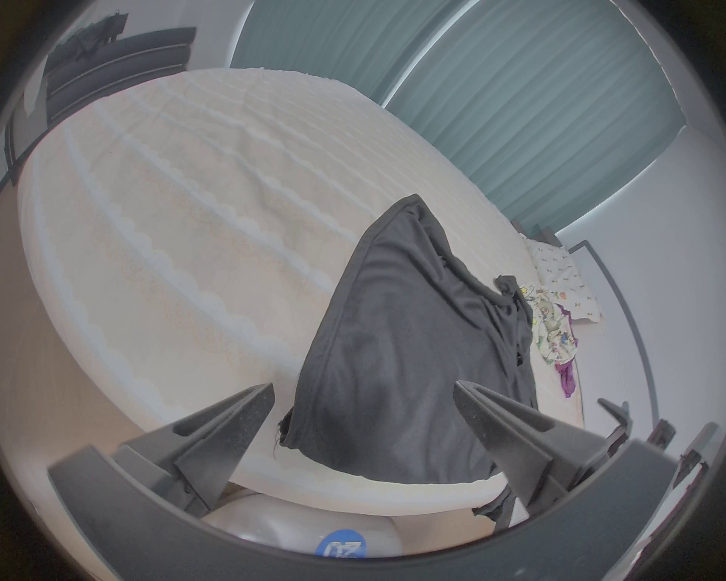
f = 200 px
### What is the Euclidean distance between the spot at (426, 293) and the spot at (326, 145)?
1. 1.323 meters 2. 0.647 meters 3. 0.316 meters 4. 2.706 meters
3

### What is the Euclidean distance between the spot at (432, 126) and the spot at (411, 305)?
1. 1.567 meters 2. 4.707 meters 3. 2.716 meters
1

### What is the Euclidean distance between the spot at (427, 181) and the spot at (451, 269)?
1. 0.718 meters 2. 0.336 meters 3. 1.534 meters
2

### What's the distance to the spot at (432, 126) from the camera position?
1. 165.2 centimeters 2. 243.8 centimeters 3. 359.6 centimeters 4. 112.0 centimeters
4

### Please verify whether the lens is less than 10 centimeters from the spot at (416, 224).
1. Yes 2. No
2

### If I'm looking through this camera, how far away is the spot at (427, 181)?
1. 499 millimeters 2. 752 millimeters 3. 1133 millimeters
1

